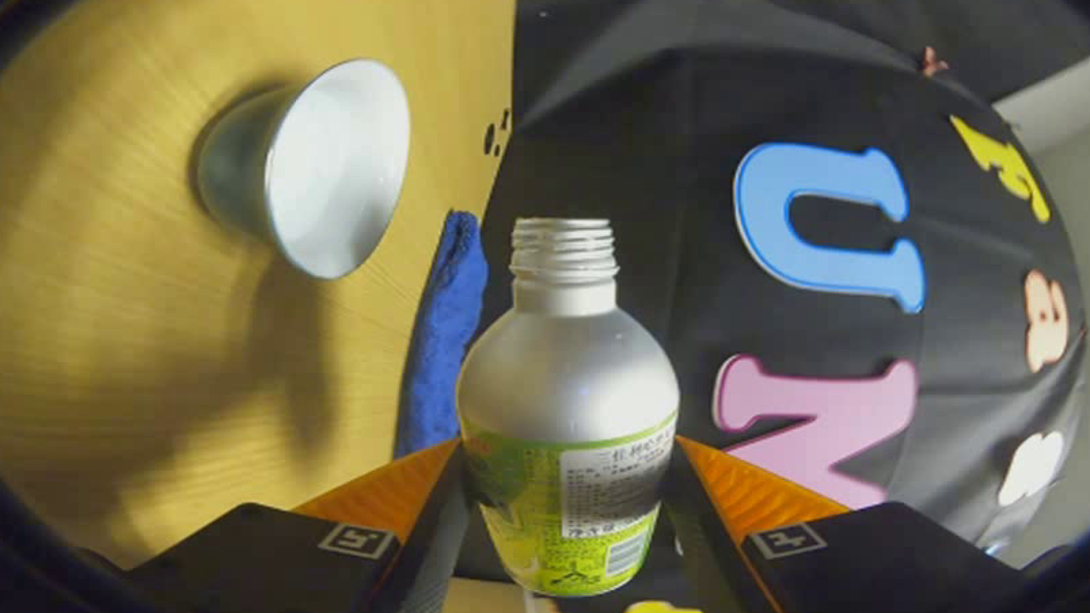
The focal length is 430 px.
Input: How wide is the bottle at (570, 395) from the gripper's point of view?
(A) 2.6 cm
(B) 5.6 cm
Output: B
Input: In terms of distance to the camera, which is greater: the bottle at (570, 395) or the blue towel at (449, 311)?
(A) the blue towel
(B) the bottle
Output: A
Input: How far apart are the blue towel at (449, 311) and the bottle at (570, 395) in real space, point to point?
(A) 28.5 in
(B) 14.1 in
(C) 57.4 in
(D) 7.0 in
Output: B
